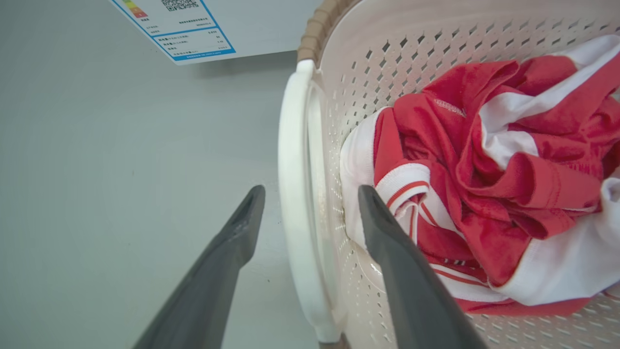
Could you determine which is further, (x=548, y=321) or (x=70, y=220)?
(x=70, y=220)

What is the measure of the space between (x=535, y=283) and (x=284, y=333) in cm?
20.6

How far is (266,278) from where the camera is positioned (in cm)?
23.7

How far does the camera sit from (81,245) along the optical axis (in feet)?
0.835

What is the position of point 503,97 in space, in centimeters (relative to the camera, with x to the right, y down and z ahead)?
(14.4, -6.6, 17.1)

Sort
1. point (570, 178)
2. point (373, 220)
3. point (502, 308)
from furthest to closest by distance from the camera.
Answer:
point (502, 308) > point (570, 178) > point (373, 220)

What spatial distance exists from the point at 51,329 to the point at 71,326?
28 mm

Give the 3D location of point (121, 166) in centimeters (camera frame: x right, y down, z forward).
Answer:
(-21.5, -2.2, 26.4)

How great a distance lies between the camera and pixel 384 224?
0.087m

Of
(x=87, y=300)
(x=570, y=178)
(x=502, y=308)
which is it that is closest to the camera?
(x=570, y=178)

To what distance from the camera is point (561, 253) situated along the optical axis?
5.84 inches

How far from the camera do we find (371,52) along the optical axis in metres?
0.161

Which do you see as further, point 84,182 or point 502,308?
point 84,182

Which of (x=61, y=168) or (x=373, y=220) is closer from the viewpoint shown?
(x=373, y=220)

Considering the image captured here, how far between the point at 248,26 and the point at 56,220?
30.6cm

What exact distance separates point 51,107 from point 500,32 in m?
0.481

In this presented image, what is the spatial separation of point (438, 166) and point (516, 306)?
121mm

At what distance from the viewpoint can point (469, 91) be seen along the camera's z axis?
181mm

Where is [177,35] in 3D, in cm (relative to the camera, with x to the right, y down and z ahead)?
(-11.3, -12.9, 19.7)

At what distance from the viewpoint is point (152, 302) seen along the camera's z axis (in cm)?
23.9

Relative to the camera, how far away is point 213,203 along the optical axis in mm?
250

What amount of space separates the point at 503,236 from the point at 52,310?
443mm

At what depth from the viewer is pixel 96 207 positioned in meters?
0.260
